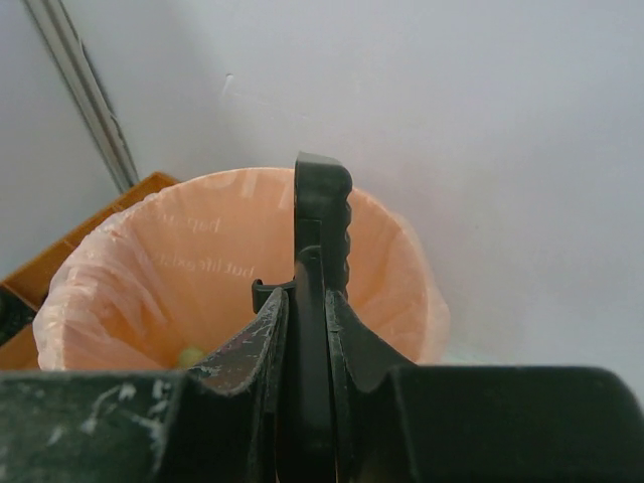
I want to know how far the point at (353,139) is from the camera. 37.4 cm.
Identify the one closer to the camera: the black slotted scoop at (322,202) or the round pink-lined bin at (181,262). The black slotted scoop.
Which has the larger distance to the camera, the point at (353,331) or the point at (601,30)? The point at (601,30).
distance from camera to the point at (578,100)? 25.2 cm.
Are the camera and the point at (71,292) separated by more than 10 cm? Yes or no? Yes.
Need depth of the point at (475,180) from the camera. 33.1 cm.
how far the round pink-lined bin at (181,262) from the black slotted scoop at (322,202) 19.8 cm.
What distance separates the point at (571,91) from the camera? 25.0 cm.
